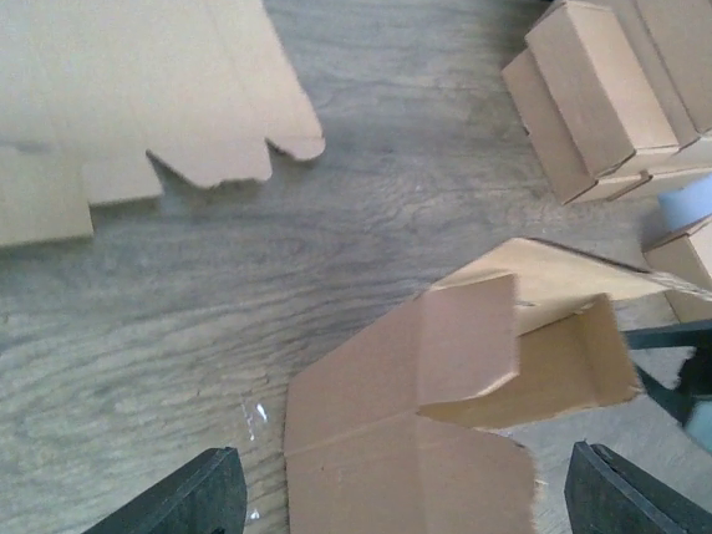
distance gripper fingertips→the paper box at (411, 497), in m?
0.094 m

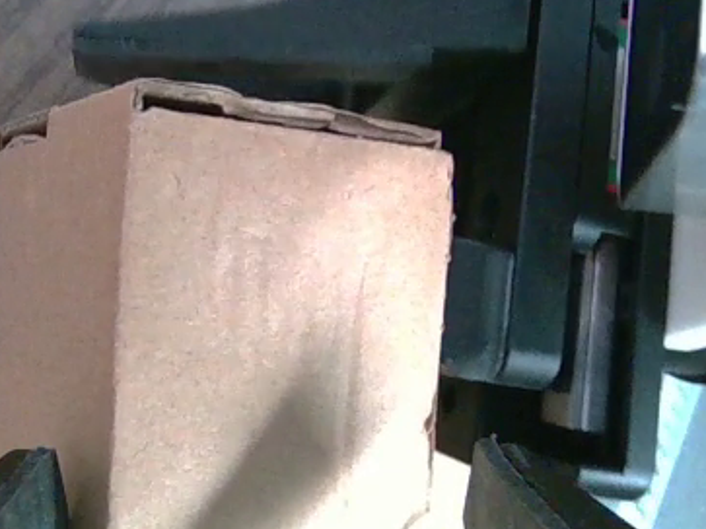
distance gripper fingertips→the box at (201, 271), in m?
0.029 m

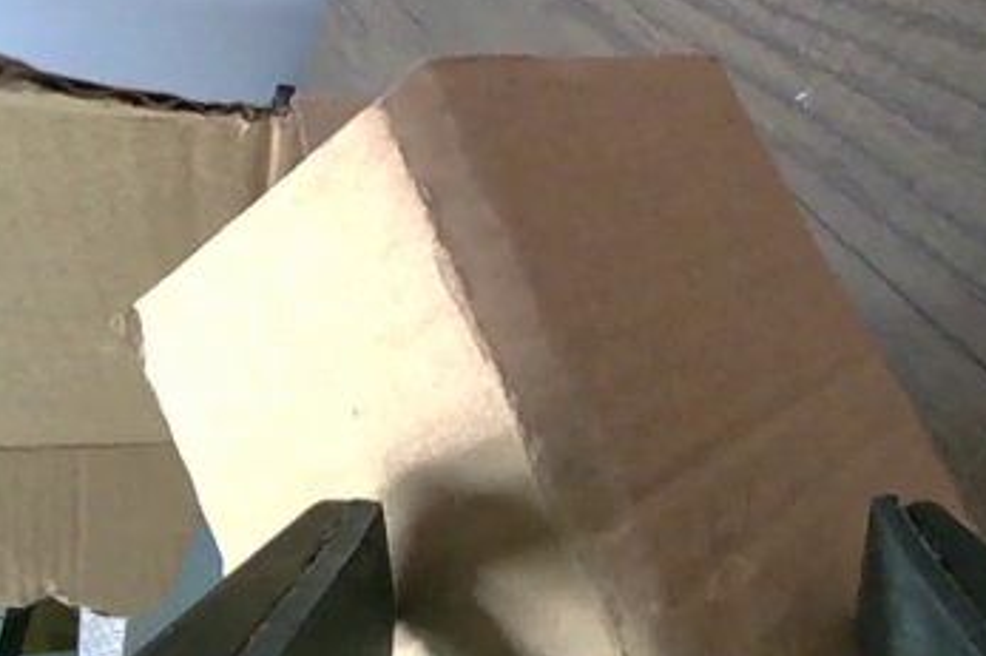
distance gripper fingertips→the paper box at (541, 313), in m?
0.023 m

